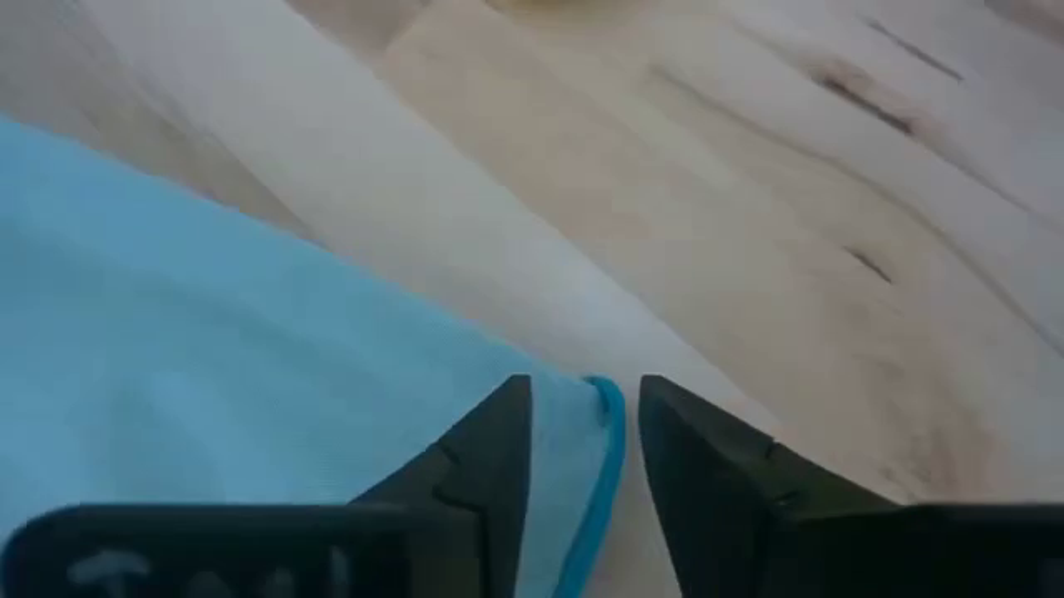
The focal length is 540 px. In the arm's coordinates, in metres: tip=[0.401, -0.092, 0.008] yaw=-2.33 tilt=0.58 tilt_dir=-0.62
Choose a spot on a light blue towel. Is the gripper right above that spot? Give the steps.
Light blue towel: pixel (230, 374)
Spot straight below the gripper: (585, 397)
Error right in the image ≈ -0.087 m
Error up in the image ≈ 0.006 m
Image right, in the arm's axes = (cos(yaw), sin(yaw)) = (cos(-2.33), sin(-2.33)) = (-0.688, -0.725)
Image up, in the arm's axes = (-sin(yaw), cos(yaw)) = (0.725, -0.688)
Move = error right × image right + error up × image up = -0.087 × (-0.688, -0.725) + 0.006 × (0.725, -0.688) = (0.064, 0.059) m
New position = tip + move = (0.401, -0.092) + (0.064, 0.059) = (0.465, -0.033) m
Length of the move = √(0.064² + 0.059²) = 0.087 m
Lined up (within 0.02 m)? 0.087 ≥ 0.02, so no
